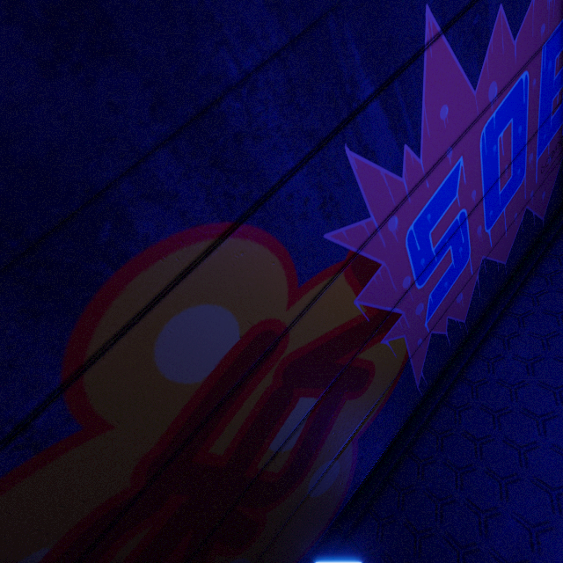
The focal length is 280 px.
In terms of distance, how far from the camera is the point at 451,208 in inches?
114

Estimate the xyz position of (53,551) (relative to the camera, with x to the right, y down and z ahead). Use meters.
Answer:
(-1.32, 1.56, 1.63)

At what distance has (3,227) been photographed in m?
1.04

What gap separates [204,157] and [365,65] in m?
1.30

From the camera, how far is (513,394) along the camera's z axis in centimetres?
342

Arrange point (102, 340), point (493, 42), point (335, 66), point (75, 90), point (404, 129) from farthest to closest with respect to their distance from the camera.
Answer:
point (493, 42) → point (404, 129) → point (335, 66) → point (102, 340) → point (75, 90)

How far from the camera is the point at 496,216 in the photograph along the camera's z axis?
3494mm

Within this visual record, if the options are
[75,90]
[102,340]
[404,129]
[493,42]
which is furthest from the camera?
[493,42]

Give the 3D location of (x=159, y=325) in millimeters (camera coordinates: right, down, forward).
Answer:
(-694, 253, 1604)

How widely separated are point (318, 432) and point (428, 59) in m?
3.30

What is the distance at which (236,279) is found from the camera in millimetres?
1785

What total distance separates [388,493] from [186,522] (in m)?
2.51

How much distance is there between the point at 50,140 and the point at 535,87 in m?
4.55

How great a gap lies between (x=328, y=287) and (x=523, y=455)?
2989mm

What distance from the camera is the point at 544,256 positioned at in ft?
14.2

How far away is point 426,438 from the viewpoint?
3.58 m

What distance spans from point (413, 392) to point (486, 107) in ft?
10.6

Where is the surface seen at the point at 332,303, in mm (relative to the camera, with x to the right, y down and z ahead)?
(417, 185, 2322)

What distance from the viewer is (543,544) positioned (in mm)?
2584

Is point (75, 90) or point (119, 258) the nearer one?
point (75, 90)

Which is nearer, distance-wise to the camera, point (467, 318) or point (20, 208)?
point (20, 208)

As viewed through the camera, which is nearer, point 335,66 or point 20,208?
point 20,208

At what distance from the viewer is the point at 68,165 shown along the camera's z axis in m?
1.09
